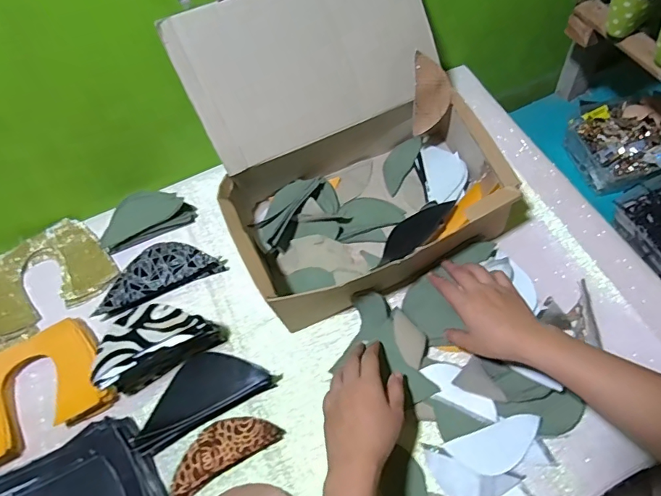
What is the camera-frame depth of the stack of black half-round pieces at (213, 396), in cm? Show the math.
Edges: (134, 444), (265, 368)
True size parallel to the image plane ≈ 17.0 cm
Size in pixels = √((265 - 134)² + (444 - 368)²) = 151 px
Focal length ≈ 450 px
Distance from the camera = focal length · true size / size in pixels = 450 · 17.0 / 151 = 50.7 cm
